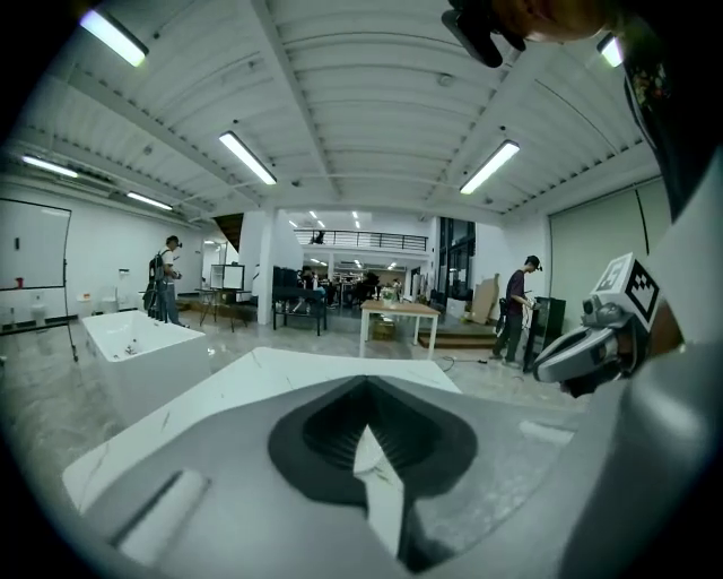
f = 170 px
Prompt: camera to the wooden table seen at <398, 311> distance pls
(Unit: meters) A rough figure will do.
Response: That's 2.05 meters.

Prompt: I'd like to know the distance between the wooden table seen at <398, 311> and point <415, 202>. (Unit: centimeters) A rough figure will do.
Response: That's roughly 248 centimeters.

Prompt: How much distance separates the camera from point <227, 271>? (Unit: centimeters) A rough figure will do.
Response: Its depth is about 262 centimeters.

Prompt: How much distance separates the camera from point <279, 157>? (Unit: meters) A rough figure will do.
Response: Roughly 2.14 meters from the viewpoint.

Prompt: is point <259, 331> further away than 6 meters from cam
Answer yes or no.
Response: No.

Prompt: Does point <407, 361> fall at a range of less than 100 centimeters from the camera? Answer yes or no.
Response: Yes.

